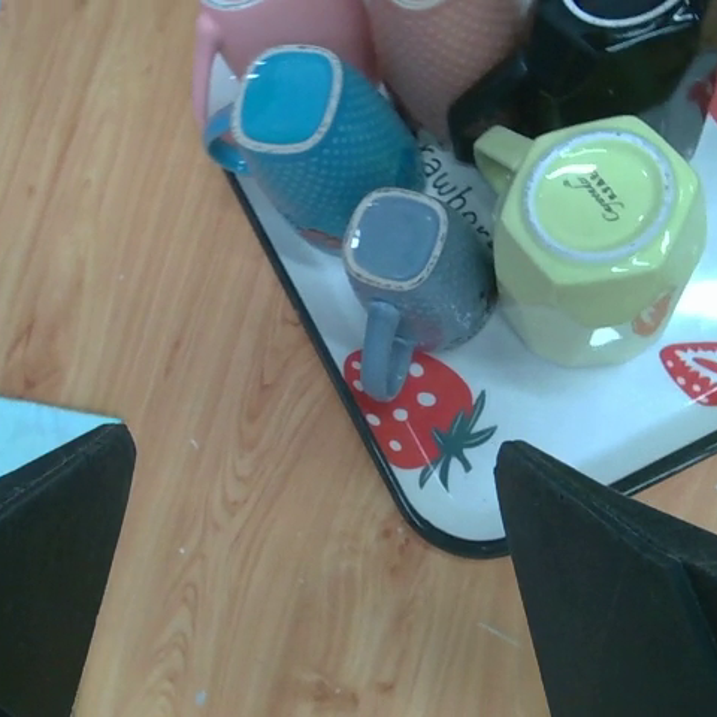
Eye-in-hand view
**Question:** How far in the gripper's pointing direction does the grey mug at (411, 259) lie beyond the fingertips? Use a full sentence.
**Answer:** The forward offset of the grey mug at (411, 259) from the gripper's fingertips along the tool axis is 0.122 m.

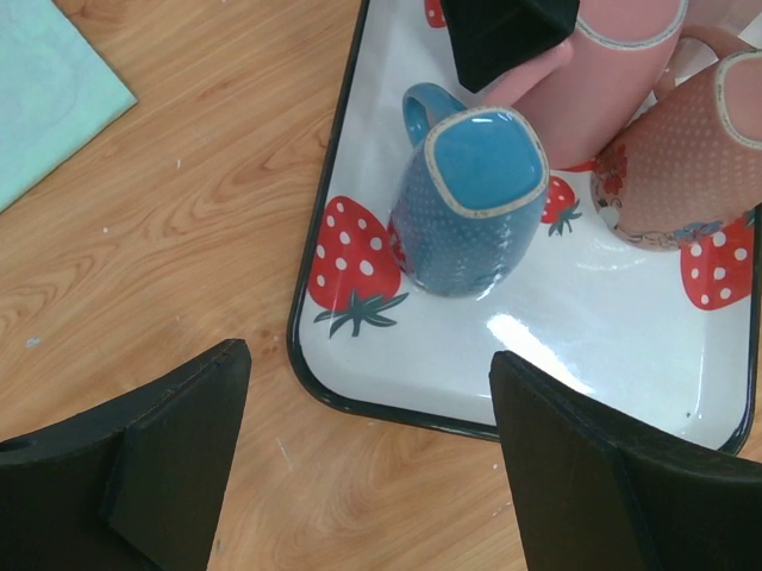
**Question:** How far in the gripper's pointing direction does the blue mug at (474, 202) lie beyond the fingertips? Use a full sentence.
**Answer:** The forward offset of the blue mug at (474, 202) from the gripper's fingertips along the tool axis is 0.081 m.

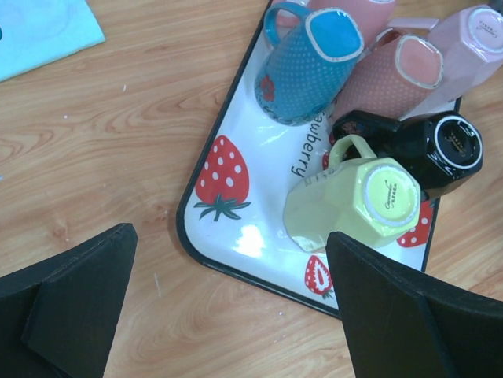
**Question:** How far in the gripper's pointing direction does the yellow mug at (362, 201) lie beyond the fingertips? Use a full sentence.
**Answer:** The forward offset of the yellow mug at (362, 201) from the gripper's fingertips along the tool axis is 0.076 m.

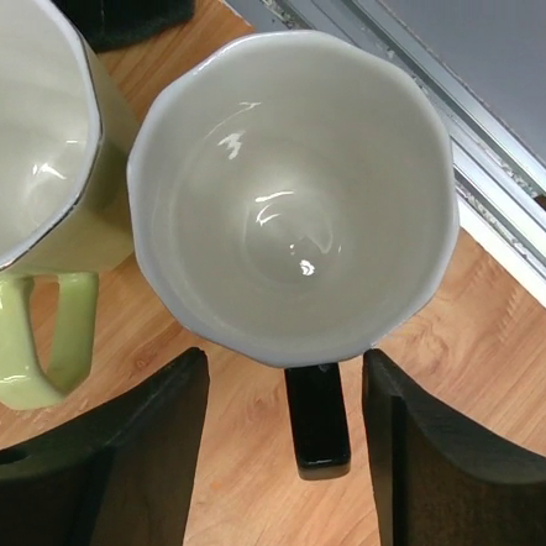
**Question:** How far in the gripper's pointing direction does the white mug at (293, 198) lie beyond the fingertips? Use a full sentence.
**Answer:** The forward offset of the white mug at (293, 198) from the gripper's fingertips along the tool axis is 0.025 m.

